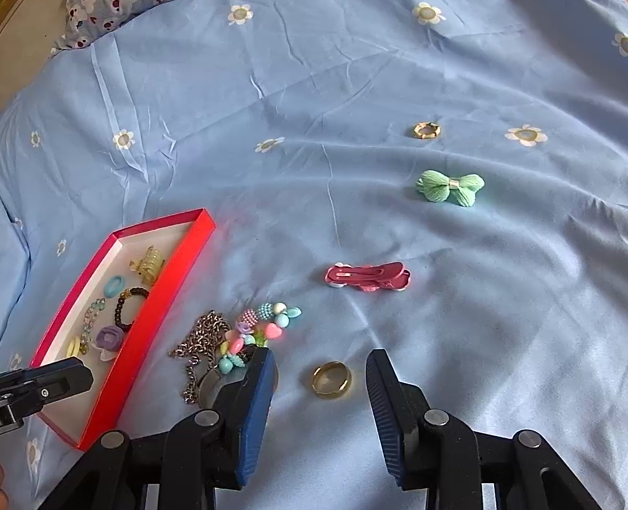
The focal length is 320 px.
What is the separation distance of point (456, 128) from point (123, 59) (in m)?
0.632

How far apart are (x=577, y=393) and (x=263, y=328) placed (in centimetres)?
19.7

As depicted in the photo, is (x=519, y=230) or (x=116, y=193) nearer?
(x=519, y=230)

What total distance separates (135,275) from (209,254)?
12.5cm

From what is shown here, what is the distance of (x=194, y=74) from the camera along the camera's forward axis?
503 mm

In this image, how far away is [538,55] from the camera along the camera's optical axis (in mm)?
319

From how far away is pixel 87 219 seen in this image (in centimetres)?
59.0

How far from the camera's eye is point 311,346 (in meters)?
0.197

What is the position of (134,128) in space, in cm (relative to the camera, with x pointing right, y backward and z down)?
(-35.2, -53.0, -25.3)

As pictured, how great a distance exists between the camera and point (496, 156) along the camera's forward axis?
9.85 inches

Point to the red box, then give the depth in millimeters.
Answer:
[137, 333], 249 millimeters

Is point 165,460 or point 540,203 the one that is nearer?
point 165,460

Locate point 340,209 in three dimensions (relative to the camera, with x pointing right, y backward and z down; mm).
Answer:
(23, -280, -40)

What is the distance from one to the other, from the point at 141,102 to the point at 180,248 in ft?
1.367

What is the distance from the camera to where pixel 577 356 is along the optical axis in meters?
0.116

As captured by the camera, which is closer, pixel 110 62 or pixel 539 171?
pixel 539 171

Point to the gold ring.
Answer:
(332, 379)

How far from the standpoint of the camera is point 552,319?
0.137 m

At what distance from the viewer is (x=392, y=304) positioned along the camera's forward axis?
0.196m
